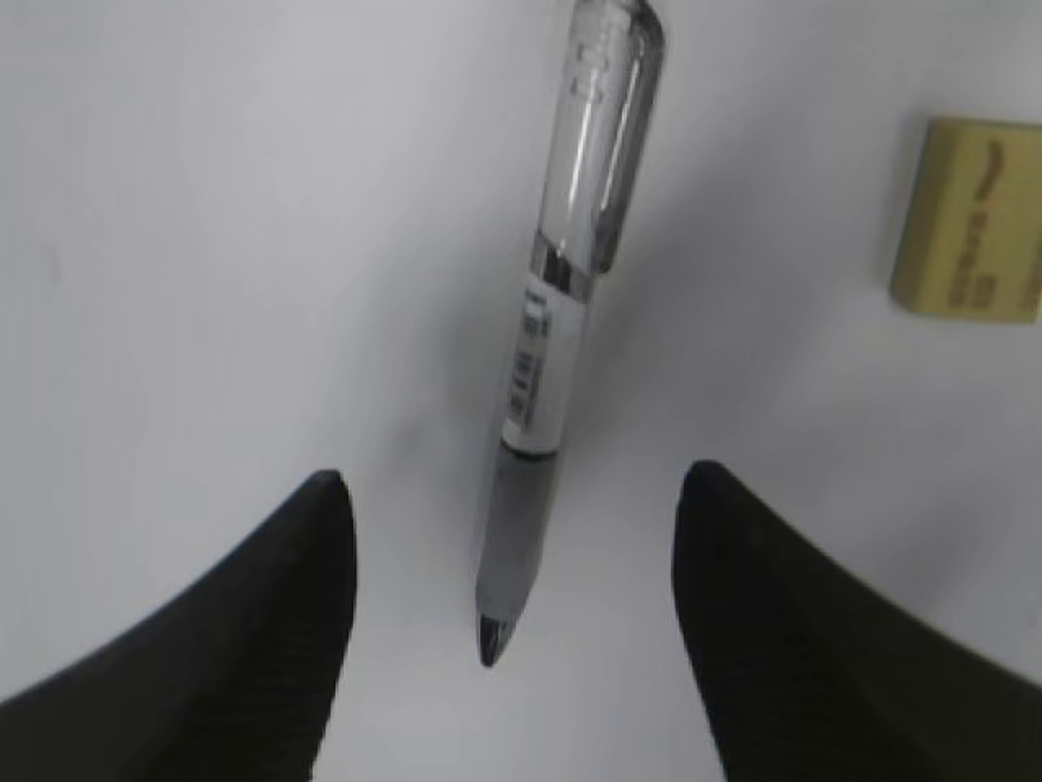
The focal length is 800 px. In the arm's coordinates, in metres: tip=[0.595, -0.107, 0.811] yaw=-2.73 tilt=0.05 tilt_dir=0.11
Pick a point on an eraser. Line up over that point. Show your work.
Eraser: at (967, 215)
Going straight down, the gripper lands at: (520, 436)
Error right in the image ≈ 0.071 m
Error up in the image ≈ 0.041 m
Image right, in the arm's axes = (cos(yaw), sin(yaw)) = (cos(-2.73), sin(-2.73)) = (-0.916, -0.400)
Image up, in the arm's axes = (-sin(yaw), cos(yaw)) = (0.400, -0.916)
Move = error right × image right + error up × image up = 0.071 × (-0.916, -0.400) + 0.041 × (0.400, -0.916) = (-0.049, -0.066) m
Goal = tip + move = (0.595, -0.107) + (-0.049, -0.066) = (0.546, -0.173) m
Distance to move = √((-0.049)² + (-0.066)²) = 0.082 m
Lined up already (within 0.02 m)? 0.082 ≥ 0.02, so no
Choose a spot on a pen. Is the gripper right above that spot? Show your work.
Pen: at (554, 342)
Going straight down, the gripper lands at: (520, 436)
Error right in the image ≈ 0.005 m
Error up in the image ≈ 0.017 m
Image right, in the arm's axes = (cos(yaw), sin(yaw)) = (cos(-2.73), sin(-2.73)) = (-0.916, -0.400)
Image up, in the arm's axes = (-sin(yaw), cos(yaw)) = (0.400, -0.916)
Move = error right × image right + error up × image up = 0.005 × (-0.916, -0.400) + 0.017 × (0.400, -0.916) = (0.002, -0.018) m
Goal = tip + move = (0.595, -0.107) + (0.002, -0.018) = (0.597, -0.125) m
Distance to move = √(0.002² + (-0.018)²) = 0.018 m
Lined up (within 0.02 m)? 0.018 < 0.02, so yes
